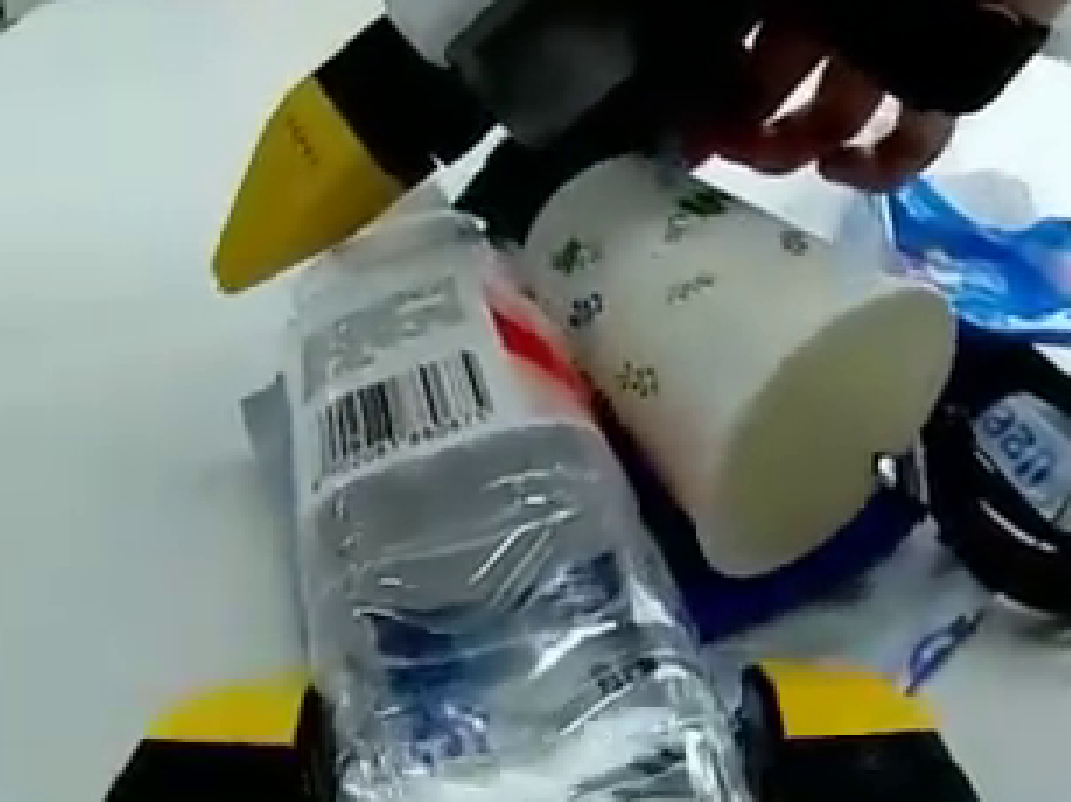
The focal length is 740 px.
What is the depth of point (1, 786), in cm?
10.3
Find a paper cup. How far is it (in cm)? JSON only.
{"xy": [768, 362], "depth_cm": 10.8}
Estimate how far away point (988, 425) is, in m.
0.190
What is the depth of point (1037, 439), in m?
0.182
